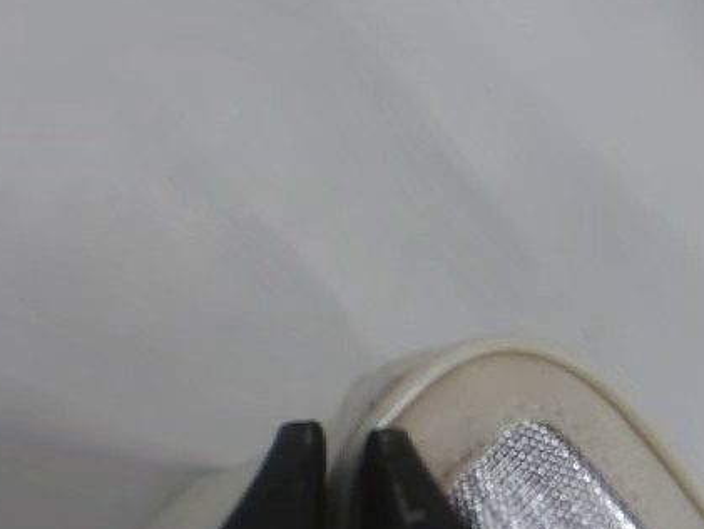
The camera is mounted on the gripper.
> Give the depth of point (271,10) relative to the camera.
345 mm.
> Camera-wise, point (164,493) or point (378,513), which is closer?
Point (378,513).
> Say how far point (56,528) is from point (549,56).
291 mm.
> is point (56,528) closer than 600 mm to the camera
Yes.
> farther from camera: point (136,506) or point (549,56)?
Point (549,56).
> How far does the camera sit from point (149,528)?
255 mm.
